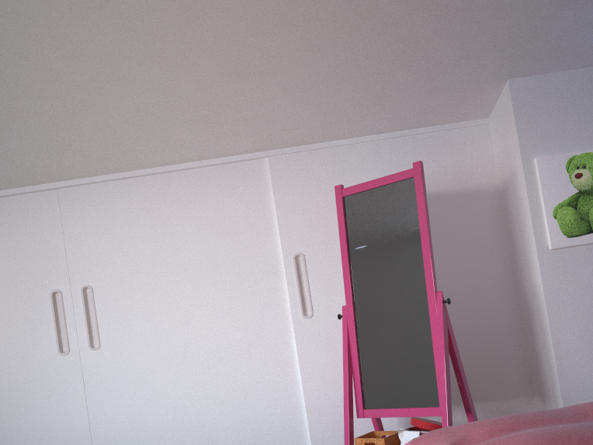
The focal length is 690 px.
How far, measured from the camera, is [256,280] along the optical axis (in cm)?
362

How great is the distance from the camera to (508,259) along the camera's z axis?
364cm

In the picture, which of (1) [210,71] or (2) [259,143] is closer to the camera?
(1) [210,71]

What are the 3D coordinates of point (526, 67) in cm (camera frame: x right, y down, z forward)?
(107, -72, 331)

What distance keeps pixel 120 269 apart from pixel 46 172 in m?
0.61

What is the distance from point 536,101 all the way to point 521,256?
0.76 meters

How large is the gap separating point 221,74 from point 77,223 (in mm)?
1245

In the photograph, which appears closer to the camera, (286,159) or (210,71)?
(210,71)

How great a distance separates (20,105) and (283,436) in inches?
79.9

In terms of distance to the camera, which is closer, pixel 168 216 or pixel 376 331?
pixel 376 331

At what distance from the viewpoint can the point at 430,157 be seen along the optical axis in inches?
146

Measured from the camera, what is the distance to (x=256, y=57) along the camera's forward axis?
9.52 feet

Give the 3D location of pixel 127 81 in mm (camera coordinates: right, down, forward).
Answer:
(-702, -583, 2911)

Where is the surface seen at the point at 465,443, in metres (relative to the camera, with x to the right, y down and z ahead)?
(0.49, 0.64, 1.96)

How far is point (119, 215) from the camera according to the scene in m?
3.65

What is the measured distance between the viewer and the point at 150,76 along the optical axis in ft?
9.53

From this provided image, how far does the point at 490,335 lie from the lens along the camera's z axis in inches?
141

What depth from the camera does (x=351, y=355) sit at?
3.27 meters

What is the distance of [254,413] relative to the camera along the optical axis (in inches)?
139

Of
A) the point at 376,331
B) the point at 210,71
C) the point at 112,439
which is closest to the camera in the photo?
the point at 210,71

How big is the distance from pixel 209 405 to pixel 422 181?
1.58 m

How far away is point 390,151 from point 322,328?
3.31 feet

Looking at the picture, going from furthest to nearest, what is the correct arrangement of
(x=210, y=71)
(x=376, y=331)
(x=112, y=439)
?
(x=112, y=439), (x=376, y=331), (x=210, y=71)
